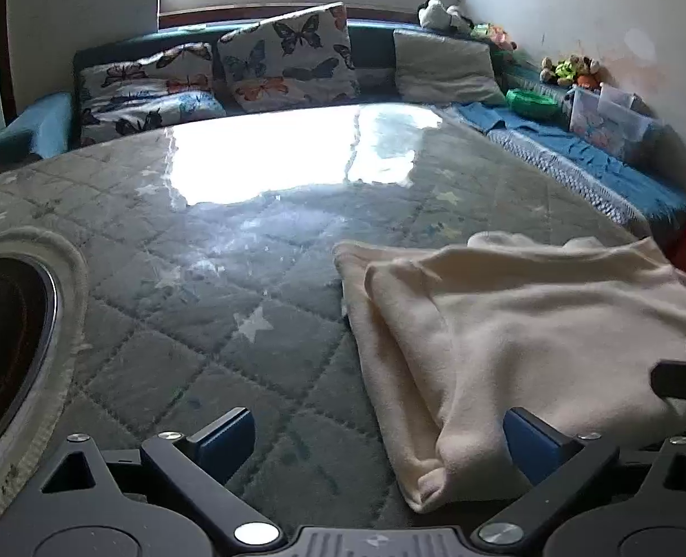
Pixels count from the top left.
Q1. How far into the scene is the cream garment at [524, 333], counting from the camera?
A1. Around 18.5 centimetres

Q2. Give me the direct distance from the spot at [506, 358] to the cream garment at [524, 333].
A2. Around 2.6 centimetres

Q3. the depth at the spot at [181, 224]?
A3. Around 29.9 centimetres

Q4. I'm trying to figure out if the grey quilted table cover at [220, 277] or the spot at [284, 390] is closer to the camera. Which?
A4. The spot at [284, 390]

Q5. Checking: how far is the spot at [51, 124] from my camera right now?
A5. Around 114.3 centimetres

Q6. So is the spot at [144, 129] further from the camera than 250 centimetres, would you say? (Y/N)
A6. N

